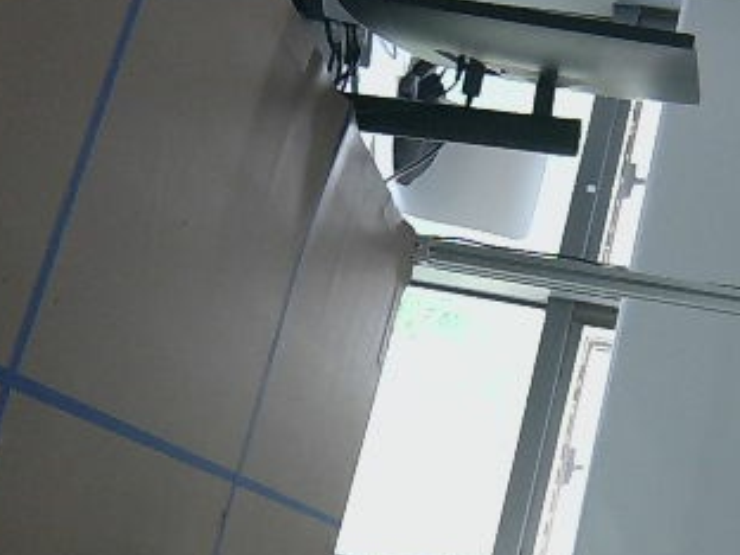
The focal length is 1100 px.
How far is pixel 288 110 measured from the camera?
3.162 feet

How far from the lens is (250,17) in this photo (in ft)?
2.87

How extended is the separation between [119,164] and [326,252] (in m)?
0.38

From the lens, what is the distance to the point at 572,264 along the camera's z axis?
153.3 centimetres

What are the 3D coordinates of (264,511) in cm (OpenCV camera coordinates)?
(-10.0, 22.2, 103.9)

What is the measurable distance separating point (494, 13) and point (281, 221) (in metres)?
0.27

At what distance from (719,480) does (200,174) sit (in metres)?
1.78

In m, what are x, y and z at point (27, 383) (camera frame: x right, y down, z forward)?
(-0.203, 0.064, 0.671)

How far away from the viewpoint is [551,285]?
1532 millimetres

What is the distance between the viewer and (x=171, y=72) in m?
0.78

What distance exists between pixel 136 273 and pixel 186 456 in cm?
18.2

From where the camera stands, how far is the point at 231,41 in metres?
0.85

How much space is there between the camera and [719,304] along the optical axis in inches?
57.24

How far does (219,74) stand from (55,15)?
200 mm

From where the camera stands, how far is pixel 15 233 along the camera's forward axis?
0.64 meters

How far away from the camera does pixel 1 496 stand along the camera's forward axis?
66.2 centimetres

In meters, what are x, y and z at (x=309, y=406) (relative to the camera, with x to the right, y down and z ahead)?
(-0.061, 0.131, 1.112)

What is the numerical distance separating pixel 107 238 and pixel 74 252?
0.118ft
